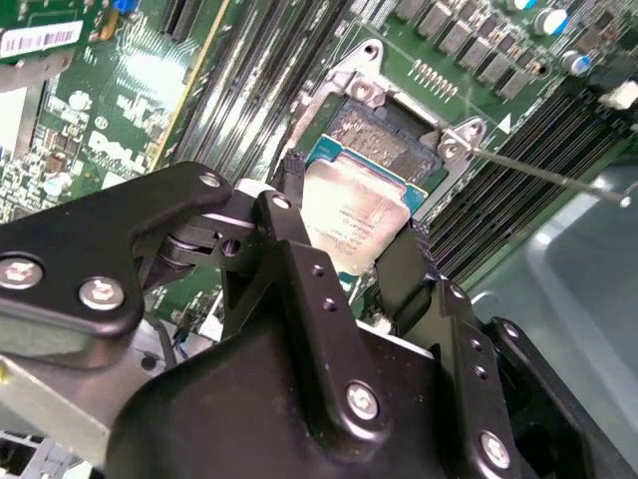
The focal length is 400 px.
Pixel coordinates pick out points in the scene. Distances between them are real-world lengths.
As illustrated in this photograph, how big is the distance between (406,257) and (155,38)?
5.06 inches

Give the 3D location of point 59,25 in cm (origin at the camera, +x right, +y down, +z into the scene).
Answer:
(-7.6, -6.3, 11.6)

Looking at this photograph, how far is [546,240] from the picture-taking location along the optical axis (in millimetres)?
192

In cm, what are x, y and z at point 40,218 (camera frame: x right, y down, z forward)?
(-4.8, -0.3, 6.8)

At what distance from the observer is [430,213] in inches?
7.59

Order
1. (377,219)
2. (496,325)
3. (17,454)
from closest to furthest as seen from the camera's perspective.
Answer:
1. (496,325)
2. (377,219)
3. (17,454)

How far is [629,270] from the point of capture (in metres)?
0.151

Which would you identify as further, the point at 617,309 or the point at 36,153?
the point at 36,153

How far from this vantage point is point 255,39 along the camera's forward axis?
151 mm

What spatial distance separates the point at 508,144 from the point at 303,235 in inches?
4.69

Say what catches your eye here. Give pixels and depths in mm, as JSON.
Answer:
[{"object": "cpu", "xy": [361, 223], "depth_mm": 148}, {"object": "green circuit board", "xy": [111, 140], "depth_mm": 178}]

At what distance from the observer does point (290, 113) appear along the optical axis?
0.167 m

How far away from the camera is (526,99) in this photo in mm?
162

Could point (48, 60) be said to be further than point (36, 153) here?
No

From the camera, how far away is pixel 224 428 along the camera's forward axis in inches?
2.16

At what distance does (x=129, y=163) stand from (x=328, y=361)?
0.159 m

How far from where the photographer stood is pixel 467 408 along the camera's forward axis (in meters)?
0.072

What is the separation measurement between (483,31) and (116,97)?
151 millimetres
